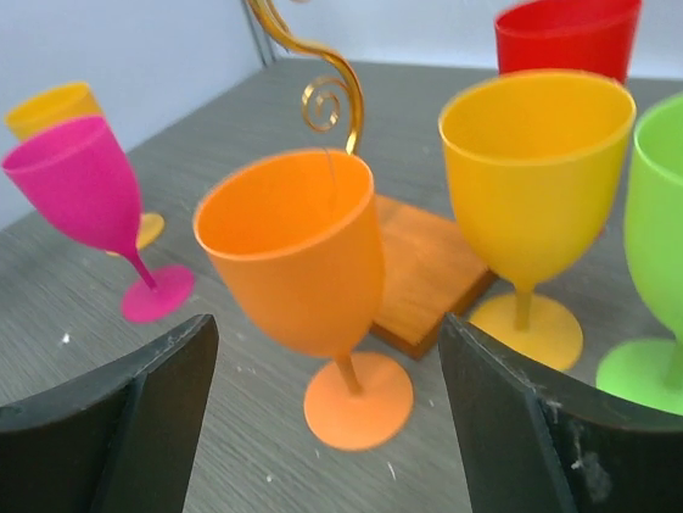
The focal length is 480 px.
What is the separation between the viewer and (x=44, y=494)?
0.062 metres

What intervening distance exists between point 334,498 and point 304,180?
0.600ft

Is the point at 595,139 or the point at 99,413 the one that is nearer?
the point at 99,413

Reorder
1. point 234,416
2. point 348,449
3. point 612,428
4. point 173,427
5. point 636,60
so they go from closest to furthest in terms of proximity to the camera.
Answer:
1. point 612,428
2. point 173,427
3. point 348,449
4. point 234,416
5. point 636,60

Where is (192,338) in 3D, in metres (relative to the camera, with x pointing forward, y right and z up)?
(0.126, -0.040, -0.022)

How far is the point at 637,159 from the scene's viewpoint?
0.183 metres

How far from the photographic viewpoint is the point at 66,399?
0.267 feet

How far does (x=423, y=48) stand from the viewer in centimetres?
73.7

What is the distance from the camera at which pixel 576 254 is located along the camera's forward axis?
0.235 meters

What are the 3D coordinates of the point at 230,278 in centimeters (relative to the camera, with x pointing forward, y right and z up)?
(20.4, -4.7, -0.9)

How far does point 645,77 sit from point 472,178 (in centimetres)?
49.2

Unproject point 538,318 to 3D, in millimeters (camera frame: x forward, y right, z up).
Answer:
(331, 136, -43)

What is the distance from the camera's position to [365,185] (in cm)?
22.1

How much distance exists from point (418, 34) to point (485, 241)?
0.591m

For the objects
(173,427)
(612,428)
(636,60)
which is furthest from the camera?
(636,60)

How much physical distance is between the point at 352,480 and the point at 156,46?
780mm

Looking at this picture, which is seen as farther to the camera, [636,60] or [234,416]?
[636,60]

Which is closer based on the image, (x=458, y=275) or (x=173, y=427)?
(x=173, y=427)

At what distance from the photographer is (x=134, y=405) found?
90mm

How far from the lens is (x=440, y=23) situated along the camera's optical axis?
2.285ft

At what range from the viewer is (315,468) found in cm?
29.0

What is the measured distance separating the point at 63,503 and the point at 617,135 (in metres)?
0.214

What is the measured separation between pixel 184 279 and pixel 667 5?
0.582m
